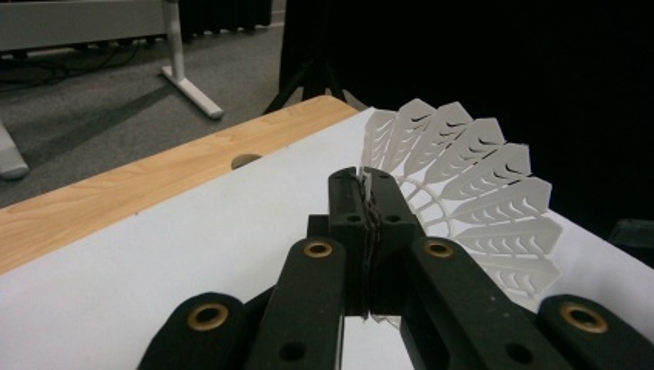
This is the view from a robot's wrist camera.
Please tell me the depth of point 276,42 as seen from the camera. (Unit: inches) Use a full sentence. Looking through the camera, point 276,42 is about 92.0 inches away.
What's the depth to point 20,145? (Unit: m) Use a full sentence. The camera is separated from point 20,145 by 1.210 meters.
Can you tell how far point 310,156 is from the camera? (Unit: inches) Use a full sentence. The depth of point 310,156 is 17.6 inches.
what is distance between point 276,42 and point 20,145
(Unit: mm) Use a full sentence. The segment joining point 276,42 and point 20,145 has a length of 1609 millimeters.
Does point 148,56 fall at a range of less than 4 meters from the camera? Yep
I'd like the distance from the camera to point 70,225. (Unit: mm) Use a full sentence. Looking through the camera, point 70,225 is about 325 millimeters away.
